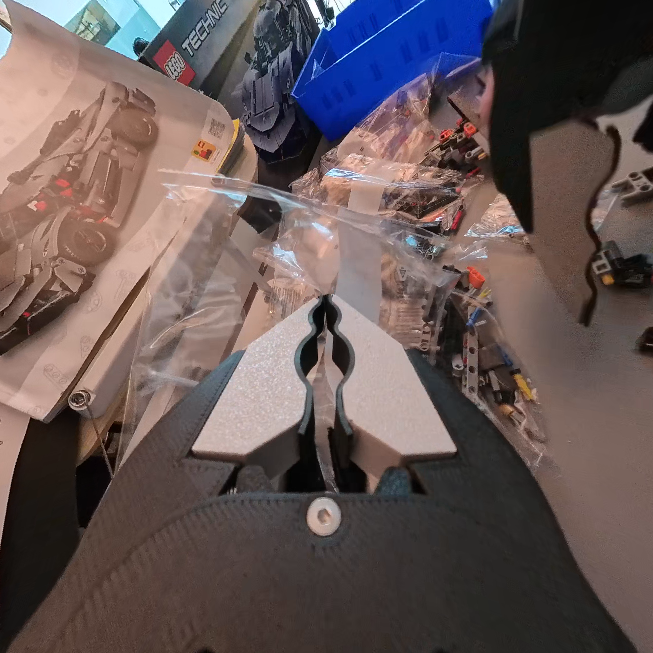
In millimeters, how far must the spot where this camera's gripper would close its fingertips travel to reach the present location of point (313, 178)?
365

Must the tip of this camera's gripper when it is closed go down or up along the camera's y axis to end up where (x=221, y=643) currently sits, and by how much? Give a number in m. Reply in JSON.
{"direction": "down", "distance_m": 0.058}

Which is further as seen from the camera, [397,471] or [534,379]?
[534,379]

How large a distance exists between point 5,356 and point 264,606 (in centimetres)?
24.4

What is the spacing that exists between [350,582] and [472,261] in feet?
0.914

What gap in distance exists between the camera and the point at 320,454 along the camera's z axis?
0.718ft

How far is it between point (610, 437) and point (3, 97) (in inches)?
19.69

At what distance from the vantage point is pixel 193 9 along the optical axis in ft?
1.175

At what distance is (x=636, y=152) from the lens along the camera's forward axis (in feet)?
0.736

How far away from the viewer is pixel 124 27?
4.269 m

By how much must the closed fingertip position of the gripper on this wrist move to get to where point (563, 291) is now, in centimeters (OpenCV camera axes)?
(12.2, -0.2, -1.1)

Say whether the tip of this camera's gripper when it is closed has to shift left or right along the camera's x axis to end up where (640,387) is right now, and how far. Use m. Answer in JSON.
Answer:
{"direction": "right", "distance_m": 0.191}

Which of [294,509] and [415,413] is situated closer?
[294,509]

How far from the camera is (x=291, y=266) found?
33.1 cm

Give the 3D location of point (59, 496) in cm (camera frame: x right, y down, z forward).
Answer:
(-18.4, 11.7, 18.9)

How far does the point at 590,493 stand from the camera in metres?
0.160

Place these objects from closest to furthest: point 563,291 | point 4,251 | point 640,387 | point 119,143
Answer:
1. point 563,291
2. point 640,387
3. point 4,251
4. point 119,143

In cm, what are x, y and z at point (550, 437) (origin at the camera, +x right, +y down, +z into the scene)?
(14.7, 7.3, 18.0)

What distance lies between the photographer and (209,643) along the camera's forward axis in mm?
37

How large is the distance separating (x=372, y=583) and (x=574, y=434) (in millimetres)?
203

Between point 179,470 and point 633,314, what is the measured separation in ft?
0.890

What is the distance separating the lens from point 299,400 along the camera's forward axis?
7.6 centimetres

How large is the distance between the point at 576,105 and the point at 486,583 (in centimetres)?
14.7

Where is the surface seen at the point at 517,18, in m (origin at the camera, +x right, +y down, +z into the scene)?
(0.066, -0.106, 0.094)

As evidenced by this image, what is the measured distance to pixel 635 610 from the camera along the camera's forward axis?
0.136m

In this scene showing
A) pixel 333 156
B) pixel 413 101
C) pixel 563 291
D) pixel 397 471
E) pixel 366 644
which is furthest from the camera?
pixel 333 156

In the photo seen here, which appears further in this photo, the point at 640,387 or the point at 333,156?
the point at 333,156
